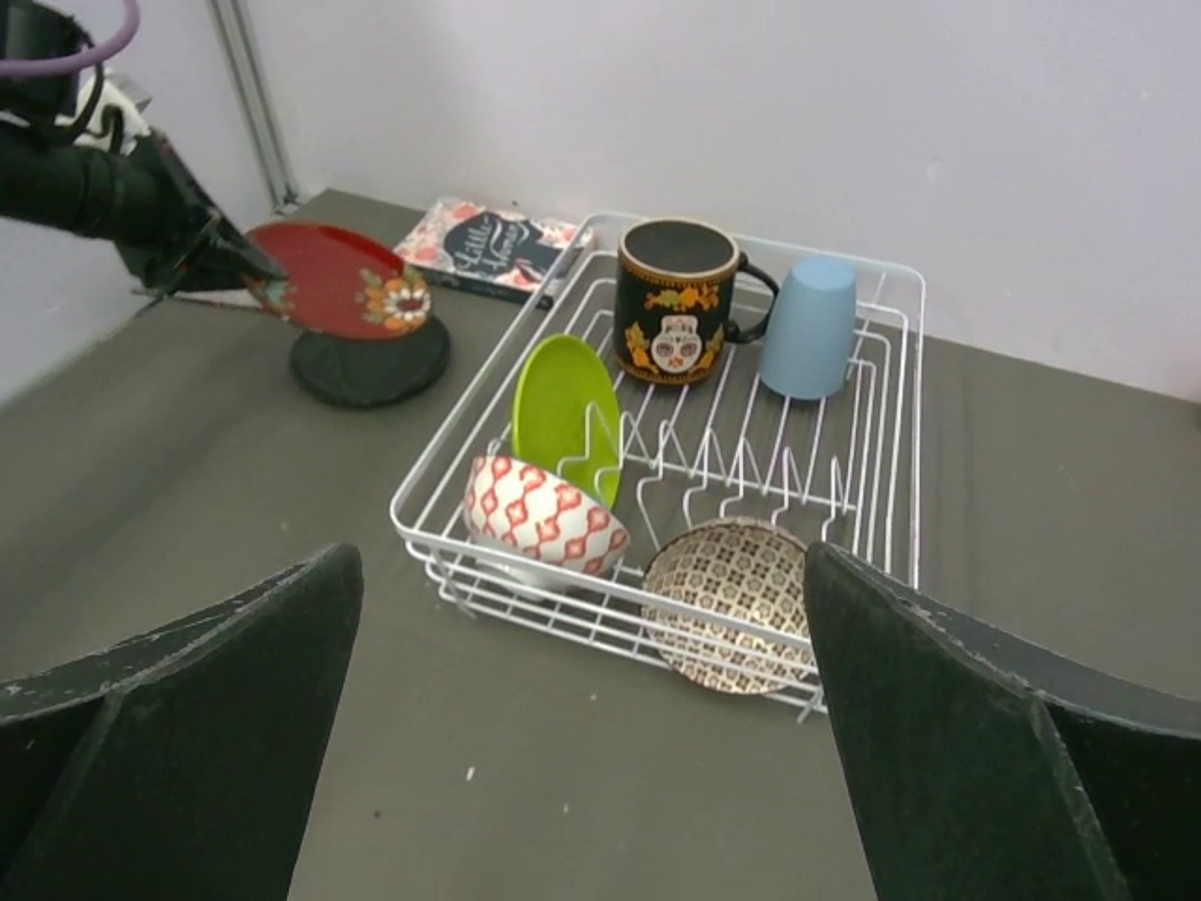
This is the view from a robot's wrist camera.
> where is the red-patterned bowl at (518, 507) relative to the cup at (678, 263) in camera left/right, up/down, forward/back terms?
Left 112 millimetres / down 189 millimetres / back 169 millimetres
> Take the red plate at (348, 290) as the reference point: in the frame, is the beige patterned bowl at (736, 567) up or down from it?
Down
> What horizontal direction, left or right, takes the beige patterned bowl at (736, 567) to the red plate at (348, 290) in this picture?
Left
> Based on the image, is the red-patterned bowl at (518, 507) more than 21 millimetres across? Return a boolean.
True
